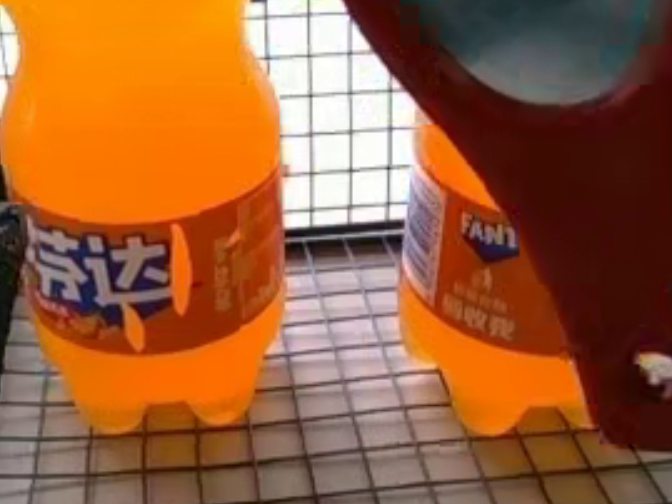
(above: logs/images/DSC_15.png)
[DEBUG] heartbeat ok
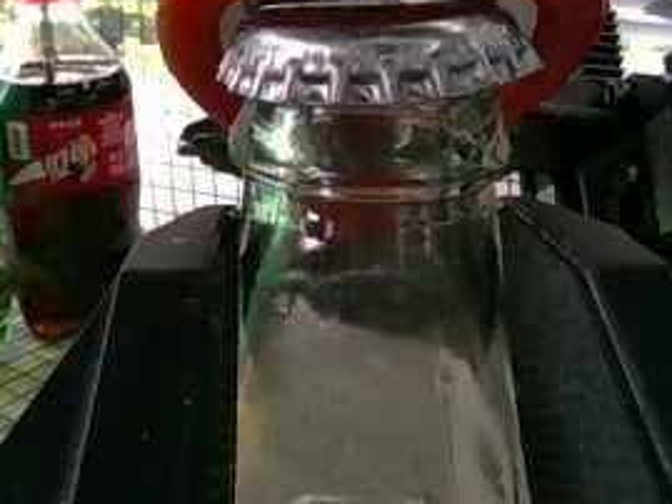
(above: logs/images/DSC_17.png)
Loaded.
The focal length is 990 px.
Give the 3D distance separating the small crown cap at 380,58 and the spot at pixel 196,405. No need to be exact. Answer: The vector from the small crown cap at 380,58 to the spot at pixel 196,405 has a length of 3 cm.
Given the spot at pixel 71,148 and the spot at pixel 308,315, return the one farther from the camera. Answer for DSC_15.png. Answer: Comparing how far the spot at pixel 71,148 and the spot at pixel 308,315 are from the camera, the farther is the spot at pixel 308,315.
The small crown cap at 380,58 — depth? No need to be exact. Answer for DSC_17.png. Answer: Relative to the camera, the small crown cap at 380,58 sits at a depth of 8 cm.
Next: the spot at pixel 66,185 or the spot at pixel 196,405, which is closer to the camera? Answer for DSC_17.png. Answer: Between the spot at pixel 196,405 and the spot at pixel 66,185, the nearer to the camera turns out to be the spot at pixel 196,405.
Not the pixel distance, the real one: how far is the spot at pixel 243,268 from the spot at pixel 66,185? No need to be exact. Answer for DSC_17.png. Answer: Measured in 3D, the distance from the spot at pixel 243,268 to the spot at pixel 66,185 is 30 cm.
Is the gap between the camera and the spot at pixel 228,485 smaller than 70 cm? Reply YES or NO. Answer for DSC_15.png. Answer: YES.
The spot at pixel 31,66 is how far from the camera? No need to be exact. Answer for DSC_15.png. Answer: Looking through the camera, the spot at pixel 31,66 is about 23 cm away.
